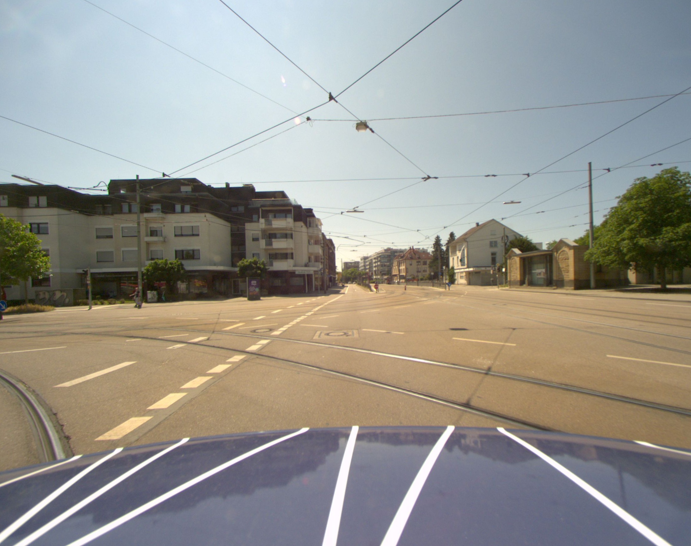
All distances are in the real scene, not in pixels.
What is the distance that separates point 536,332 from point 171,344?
11020 millimetres

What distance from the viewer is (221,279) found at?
36.8m

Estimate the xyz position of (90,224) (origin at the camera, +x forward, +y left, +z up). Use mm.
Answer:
(34613, 29801, 5613)

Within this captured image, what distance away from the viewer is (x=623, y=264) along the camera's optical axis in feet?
70.9

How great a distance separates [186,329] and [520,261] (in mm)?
38941

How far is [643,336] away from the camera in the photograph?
24.4ft

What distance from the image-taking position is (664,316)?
35.6 feet

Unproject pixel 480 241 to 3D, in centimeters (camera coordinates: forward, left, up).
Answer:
(6000, -2911, 676)

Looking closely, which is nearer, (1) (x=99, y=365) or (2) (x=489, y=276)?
(1) (x=99, y=365)

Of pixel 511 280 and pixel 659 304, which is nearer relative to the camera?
pixel 659 304

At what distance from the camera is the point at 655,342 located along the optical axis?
6787 millimetres

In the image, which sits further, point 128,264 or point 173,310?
point 128,264

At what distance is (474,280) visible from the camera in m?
51.5

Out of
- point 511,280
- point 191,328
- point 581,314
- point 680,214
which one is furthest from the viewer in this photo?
point 511,280

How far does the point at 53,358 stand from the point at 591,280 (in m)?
37.7

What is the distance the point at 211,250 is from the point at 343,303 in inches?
829

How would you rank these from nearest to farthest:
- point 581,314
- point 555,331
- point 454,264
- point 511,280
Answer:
point 555,331, point 581,314, point 511,280, point 454,264

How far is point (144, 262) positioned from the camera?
33.9m

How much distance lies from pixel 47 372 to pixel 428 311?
13.6 meters

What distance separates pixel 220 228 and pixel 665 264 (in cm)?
4323

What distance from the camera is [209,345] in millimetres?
8245

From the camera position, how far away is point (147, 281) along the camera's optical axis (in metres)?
33.9

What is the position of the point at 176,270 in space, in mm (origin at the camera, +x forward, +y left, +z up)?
(29282, 16981, 251)
